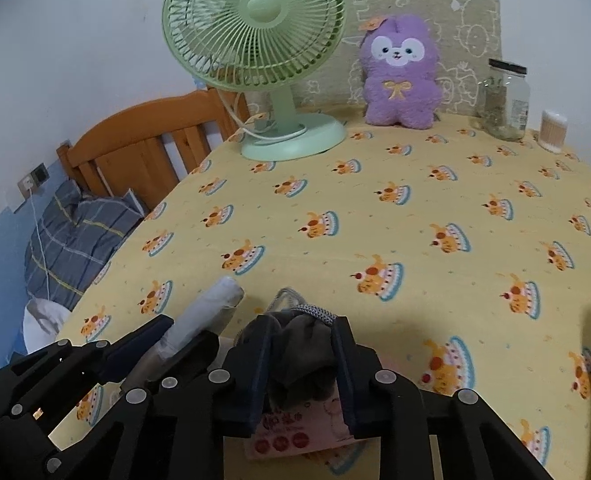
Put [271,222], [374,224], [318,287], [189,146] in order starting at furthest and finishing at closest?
[189,146] → [271,222] → [374,224] → [318,287]

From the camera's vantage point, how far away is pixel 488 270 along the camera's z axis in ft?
0.566

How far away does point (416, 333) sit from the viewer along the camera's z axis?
151 mm

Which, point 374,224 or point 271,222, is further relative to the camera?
point 271,222

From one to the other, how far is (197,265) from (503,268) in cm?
26.1

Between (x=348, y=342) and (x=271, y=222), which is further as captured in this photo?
(x=271, y=222)

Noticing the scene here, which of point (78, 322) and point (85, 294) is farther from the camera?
point (85, 294)

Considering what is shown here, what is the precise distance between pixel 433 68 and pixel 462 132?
0.392 feet

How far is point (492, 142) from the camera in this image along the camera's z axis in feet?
1.106

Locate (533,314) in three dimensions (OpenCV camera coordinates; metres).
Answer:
(0.169, 0.050, 0.134)

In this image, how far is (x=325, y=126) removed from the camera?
39.8 cm

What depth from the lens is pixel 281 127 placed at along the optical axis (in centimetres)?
40.0

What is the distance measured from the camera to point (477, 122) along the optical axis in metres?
0.402

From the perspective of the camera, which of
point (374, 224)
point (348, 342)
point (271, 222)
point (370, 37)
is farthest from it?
point (370, 37)

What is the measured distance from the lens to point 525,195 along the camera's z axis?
229 mm

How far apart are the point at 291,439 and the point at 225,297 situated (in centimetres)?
8.4

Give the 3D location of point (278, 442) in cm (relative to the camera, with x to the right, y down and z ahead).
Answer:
(-0.9, 10.2, 11.0)

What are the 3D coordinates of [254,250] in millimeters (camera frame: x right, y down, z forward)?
(-36, 9, 238)

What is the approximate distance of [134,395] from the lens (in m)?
0.062

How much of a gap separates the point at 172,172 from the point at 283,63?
0.601m

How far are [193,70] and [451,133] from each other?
1.274ft

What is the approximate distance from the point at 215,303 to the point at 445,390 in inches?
5.42

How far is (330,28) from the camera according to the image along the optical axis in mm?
257
